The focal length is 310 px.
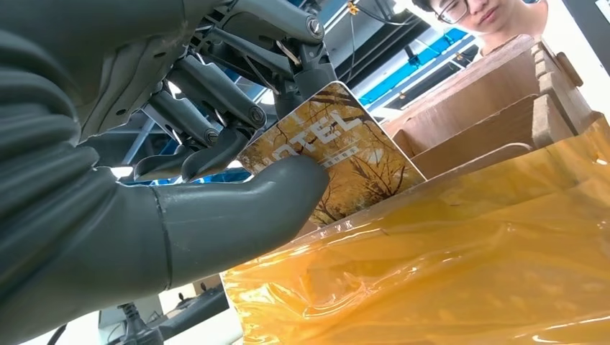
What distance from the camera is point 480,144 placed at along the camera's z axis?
0.364 feet

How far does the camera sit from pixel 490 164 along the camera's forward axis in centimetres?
8.0

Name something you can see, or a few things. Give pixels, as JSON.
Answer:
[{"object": "golden-brown printed hotel key card", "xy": [338, 159]}]

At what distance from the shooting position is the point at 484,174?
0.267 feet
